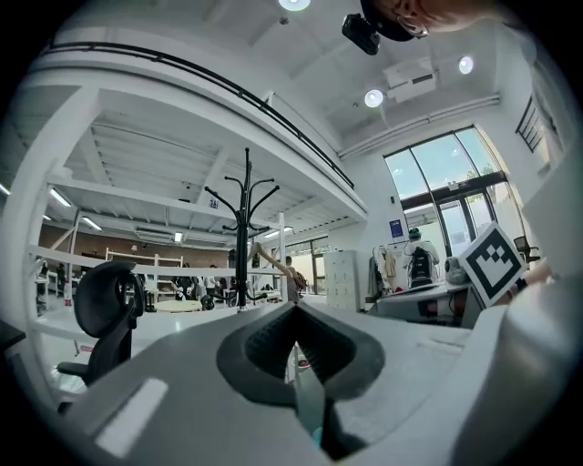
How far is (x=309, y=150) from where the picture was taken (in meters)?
1.739

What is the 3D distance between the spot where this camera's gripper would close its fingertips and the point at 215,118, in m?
1.463

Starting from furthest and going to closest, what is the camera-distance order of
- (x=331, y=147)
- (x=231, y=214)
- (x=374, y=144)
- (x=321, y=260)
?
1. (x=321, y=260)
2. (x=331, y=147)
3. (x=374, y=144)
4. (x=231, y=214)

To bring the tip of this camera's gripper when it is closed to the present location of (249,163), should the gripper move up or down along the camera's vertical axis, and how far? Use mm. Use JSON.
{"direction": "up", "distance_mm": 395}

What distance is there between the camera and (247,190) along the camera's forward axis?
2.143 feet

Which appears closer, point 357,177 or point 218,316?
point 218,316

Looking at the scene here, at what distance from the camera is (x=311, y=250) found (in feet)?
16.917

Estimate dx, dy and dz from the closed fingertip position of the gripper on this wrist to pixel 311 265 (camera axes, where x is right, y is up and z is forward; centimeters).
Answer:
(68.4, -120.7, 501.1)

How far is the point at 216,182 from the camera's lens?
2.039m

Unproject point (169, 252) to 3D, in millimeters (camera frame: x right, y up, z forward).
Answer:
(-3861, -638, 3445)

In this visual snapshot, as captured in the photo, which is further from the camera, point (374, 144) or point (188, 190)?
point (374, 144)

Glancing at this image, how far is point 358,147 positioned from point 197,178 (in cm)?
419.7

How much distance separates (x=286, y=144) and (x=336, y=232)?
320.8 cm

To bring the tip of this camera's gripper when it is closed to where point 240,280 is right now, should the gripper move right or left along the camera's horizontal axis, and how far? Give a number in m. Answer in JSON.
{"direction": "left", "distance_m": 0.231}

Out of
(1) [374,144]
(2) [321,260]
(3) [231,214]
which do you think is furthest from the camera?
(2) [321,260]

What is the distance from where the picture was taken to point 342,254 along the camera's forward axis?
12.030 feet

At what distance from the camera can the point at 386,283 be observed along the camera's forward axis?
111.81 inches

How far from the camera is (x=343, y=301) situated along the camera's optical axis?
3396 millimetres

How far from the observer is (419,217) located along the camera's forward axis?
9.766ft

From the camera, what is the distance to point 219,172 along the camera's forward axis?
1831 mm

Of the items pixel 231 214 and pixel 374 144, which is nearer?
pixel 231 214

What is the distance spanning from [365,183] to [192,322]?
4.686m

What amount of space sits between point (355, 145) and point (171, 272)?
15.340 feet

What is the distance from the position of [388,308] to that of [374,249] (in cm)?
375.5

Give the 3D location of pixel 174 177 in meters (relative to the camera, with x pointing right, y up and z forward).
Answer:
(-1.870, 0.877, 1.686)

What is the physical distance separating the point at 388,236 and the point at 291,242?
3.382 m

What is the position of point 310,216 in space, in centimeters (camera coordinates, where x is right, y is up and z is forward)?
(47.9, 45.1, 377.4)
